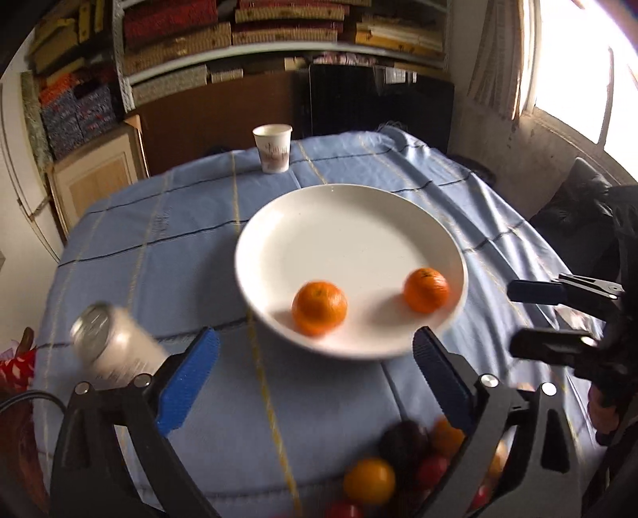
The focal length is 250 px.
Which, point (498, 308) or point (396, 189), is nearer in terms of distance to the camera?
point (498, 308)

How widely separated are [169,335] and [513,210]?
0.59 m

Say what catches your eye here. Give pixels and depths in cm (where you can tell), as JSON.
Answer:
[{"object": "can", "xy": [111, 351]}, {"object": "window", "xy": [577, 67]}, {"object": "white plate", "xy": [278, 222], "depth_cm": 30.8}]

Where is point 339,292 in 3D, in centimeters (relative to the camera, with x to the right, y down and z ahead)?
(2.0, 2.5, 20.8)

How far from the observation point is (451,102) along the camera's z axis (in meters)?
1.15

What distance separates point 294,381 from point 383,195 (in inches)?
10.75

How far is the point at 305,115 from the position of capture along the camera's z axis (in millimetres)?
1104

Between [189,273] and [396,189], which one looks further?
[396,189]

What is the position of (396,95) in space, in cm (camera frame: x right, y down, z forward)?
(44.9, -92.8, 107.6)

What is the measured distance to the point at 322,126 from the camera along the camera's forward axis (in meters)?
1.11

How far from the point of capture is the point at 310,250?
0.971 feet

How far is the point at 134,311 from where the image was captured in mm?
233

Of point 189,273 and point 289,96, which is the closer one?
point 189,273

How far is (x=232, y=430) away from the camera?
0.16 m

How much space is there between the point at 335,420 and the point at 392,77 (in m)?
1.45

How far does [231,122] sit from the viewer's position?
39.91 inches

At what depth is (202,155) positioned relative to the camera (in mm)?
1064

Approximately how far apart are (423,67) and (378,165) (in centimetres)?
125.3
